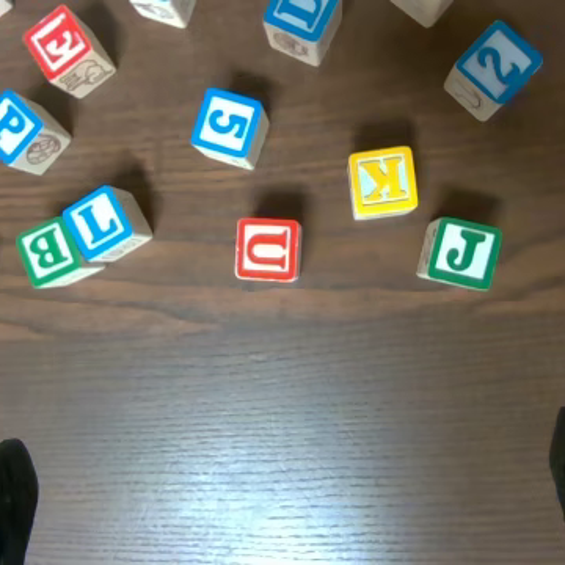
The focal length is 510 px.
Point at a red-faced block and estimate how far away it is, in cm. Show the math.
Pixel: (267, 261)
Endpoints: (238, 248), (300, 252)
Apparent size = sqrt((300 - 238)^2 + (252 - 248)^2) = 62 px
Actual size: about 3.1 cm
Depth = focal length * actual size / apparent size = 510 * 3.1 / 62 = 25.5 cm
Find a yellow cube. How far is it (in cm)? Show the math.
Pixel: (382, 170)
Endpoints: (350, 187), (415, 179)
Apparent size = sqrt((415 - 350)^2 + (187 - 179)^2) = 65 px
Actual size: about 3.1 cm
Depth = focal length * actual size / apparent size = 510 * 3.1 / 65 = 24.3 cm
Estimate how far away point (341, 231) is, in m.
0.278
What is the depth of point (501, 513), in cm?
27.1
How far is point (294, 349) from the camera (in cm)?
28.3
